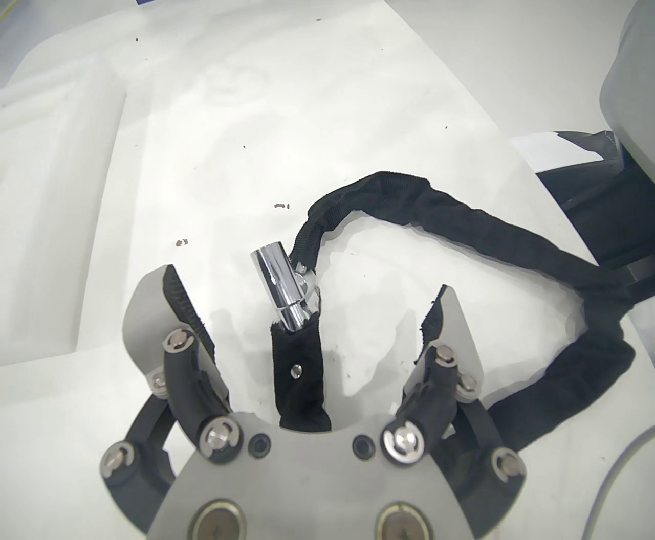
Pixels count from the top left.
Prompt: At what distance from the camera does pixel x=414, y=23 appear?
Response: 139.9 centimetres

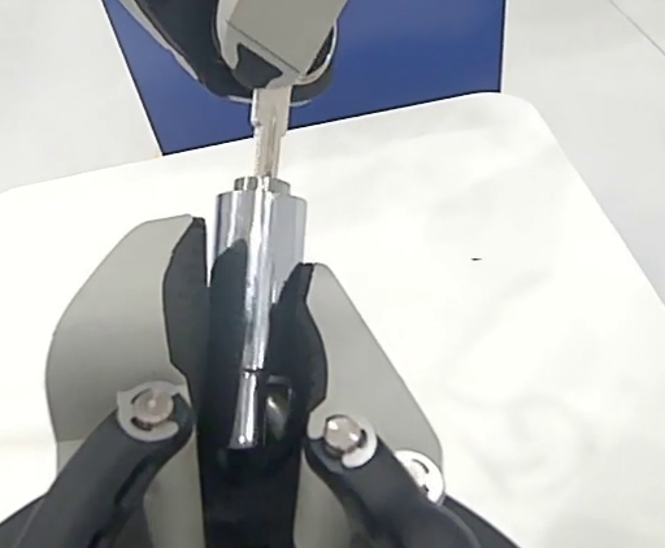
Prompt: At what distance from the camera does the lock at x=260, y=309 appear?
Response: 11.7 centimetres

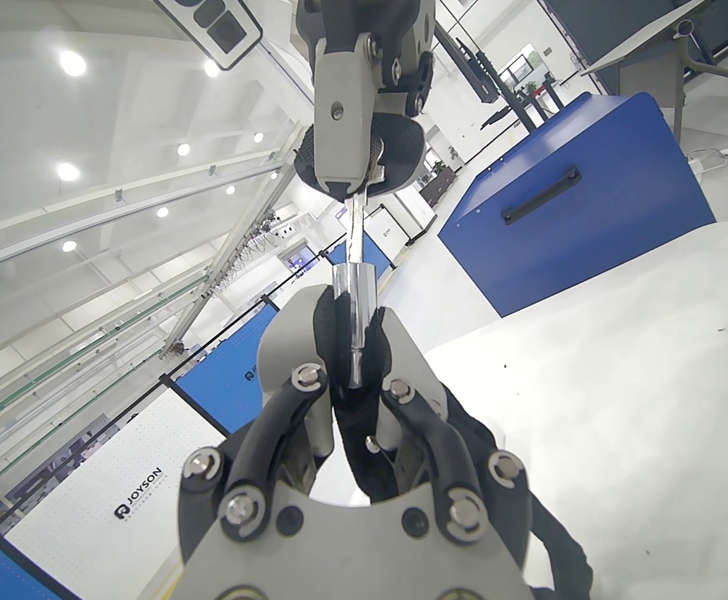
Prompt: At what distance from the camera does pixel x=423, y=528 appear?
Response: 5.8 centimetres

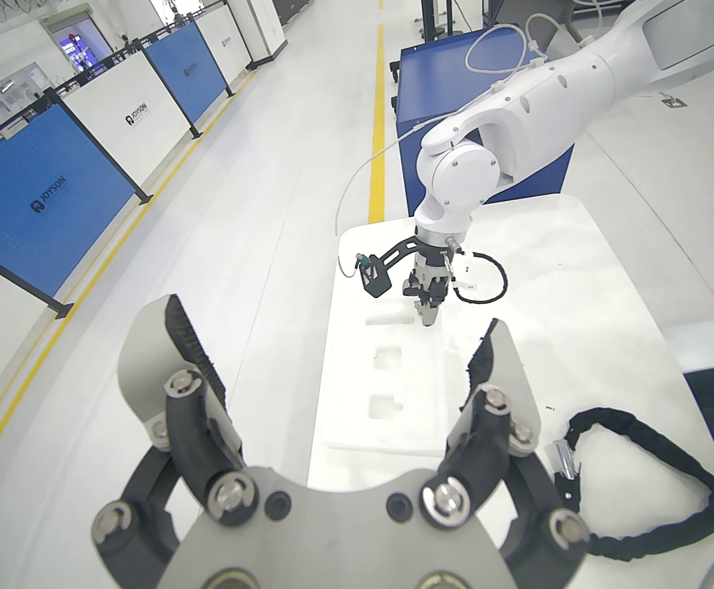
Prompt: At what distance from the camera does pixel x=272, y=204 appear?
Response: 217.8 centimetres

